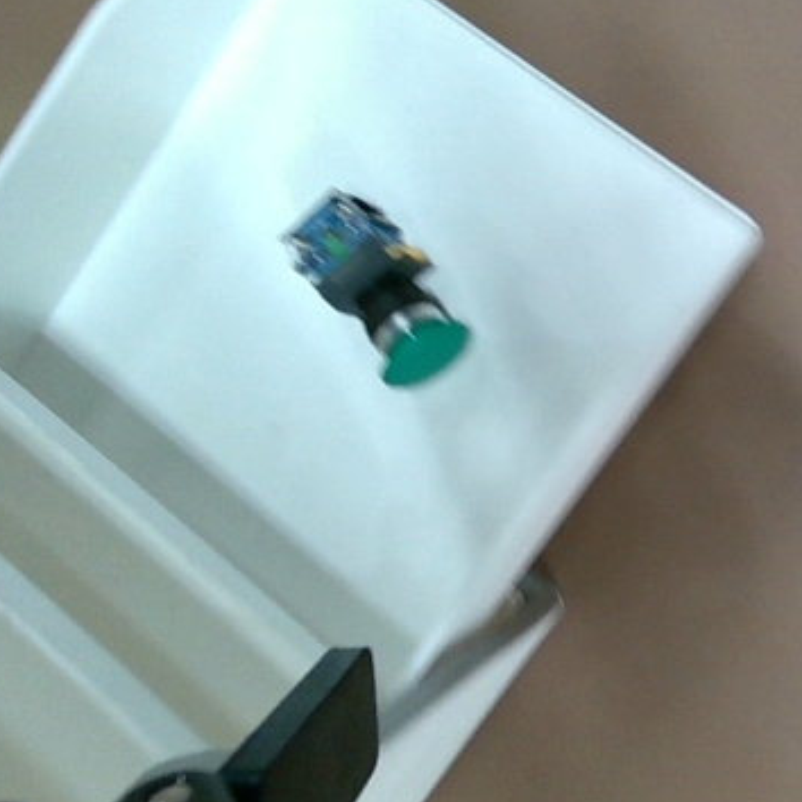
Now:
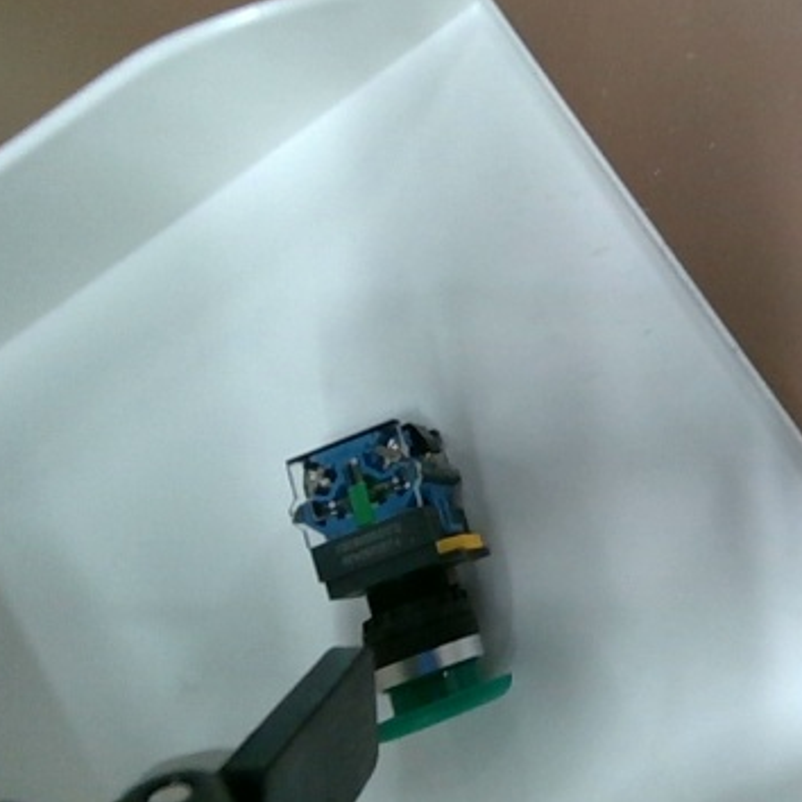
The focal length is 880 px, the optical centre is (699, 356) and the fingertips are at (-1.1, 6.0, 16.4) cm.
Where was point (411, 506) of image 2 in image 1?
[367, 238]
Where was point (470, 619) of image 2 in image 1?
[427, 298]
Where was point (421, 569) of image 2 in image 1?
[385, 274]
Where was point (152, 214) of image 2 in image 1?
[147, 132]
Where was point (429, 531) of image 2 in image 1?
[382, 248]
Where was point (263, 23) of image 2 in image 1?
out of view
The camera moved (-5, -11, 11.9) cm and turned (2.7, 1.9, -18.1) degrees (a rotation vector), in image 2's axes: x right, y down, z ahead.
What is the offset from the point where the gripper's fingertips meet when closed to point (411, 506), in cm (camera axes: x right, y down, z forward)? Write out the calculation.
In image 1: (367, 238)
Lens distortion: small
Corrected for the turn = (367, 238) rotated by (-2.7, -1.9, 18.1) degrees = (384, 176)
Parallax in y = 176 − 506 = -330 px
Pixels from centre = 176 − 356 = -180 px
Depth = (focal length × move down − pixels from centre × move ahead) / parallax = (880 × (-11) − (-180) × 11.9) / (-330) = (-9680 − (-2142)) / (-330) = -7538 / (-330) = 22.8 cm
Right of the camera = (x − centre x) × depth / focal length = (411 − 699) × 22.8 / 880 = -7.5 cm
Down from the camera = (y − centre y) × depth / focal length = (506 − 356) × 22.8 / 880 = 3.9 cm
Offset = (right, down, depth) − fingertips = (-7.5, 3.9, 22.8) − (-1.1, 6.0, 16.4) = (-6.4, -2.1, 6.4) cm
Would the fingertips close on that exact spot? no
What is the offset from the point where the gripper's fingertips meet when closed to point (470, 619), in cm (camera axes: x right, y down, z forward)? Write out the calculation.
In image 1: (427, 298)
Lens distortion: small
Corrected for the turn = (427, 298) rotated by (-2.7, -1.9, 18.1) degrees = (422, 252)
Parallax in y = 252 − 619 = -367 px
Pixels from centre = 252 − 356 = -104 px
Depth = (focal length × move down − pixels from centre × move ahead) / parallax = (880 × (-11) − (-104) × 11.9) / (-367) = (-9680 − (-1237.6)) / (-367) = -8442.4 / (-367) = 23.0 cm
Right of the camera = (x − centre x) × depth / focal length = (470 − 699) × 23.0 / 880 = -6.0 cm
Down from the camera = (y − centre y) × depth / focal length = (619 − 356) × 23.0 / 880 = 6.9 cm
Offset = (right, down, depth) − fingertips = (-6.0, 6.9, 23.0) − (-1.1, 6.0, 16.4) = (-4.9, 0.9, 6.6) cm
Would the fingertips close on that exact spot? no
